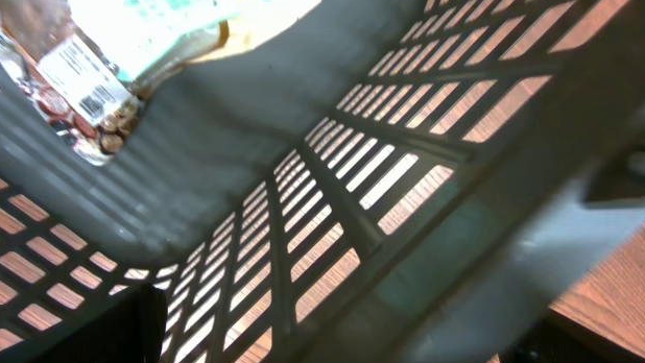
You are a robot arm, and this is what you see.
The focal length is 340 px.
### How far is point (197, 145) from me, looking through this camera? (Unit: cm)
28.7 cm

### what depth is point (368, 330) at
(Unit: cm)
7.7 cm

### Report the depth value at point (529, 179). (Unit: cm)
7.2 cm

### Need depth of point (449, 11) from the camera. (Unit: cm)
21.6 cm

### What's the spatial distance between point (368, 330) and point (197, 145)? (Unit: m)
0.248 m

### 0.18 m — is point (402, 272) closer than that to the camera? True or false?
True

